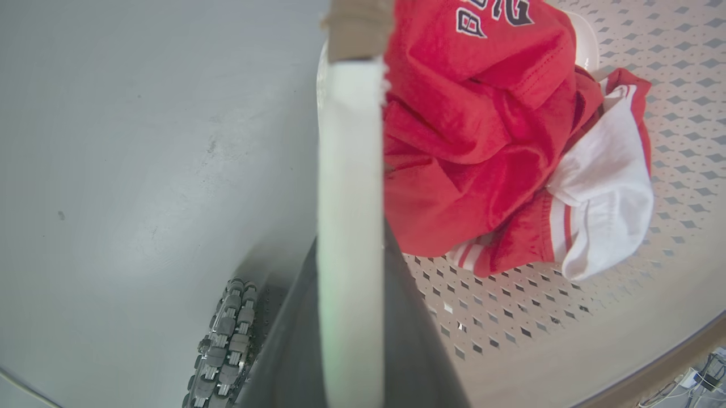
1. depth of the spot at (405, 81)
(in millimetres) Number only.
151
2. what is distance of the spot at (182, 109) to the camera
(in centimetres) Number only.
37.9
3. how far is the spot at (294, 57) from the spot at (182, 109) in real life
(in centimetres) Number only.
17.1
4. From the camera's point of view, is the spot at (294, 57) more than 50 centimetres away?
No.
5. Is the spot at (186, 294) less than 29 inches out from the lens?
Yes.
